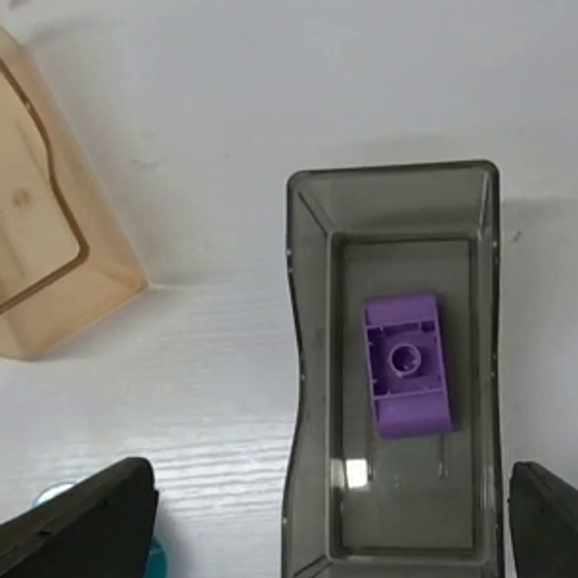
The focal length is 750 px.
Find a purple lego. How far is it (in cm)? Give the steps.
Position in the image: (406, 368)
Edge pixels: (397, 297), (415, 435)
Span in pixels = √((415 - 397)² + (435 - 297)²) = 139 px
Real span ≈ 5.9 cm
Depth = focal length · real span / span in pixels = 750 · 5.9 / 139 = 31.8 cm
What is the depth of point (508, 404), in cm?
32.9
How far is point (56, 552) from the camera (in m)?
0.102
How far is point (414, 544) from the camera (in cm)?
32.8
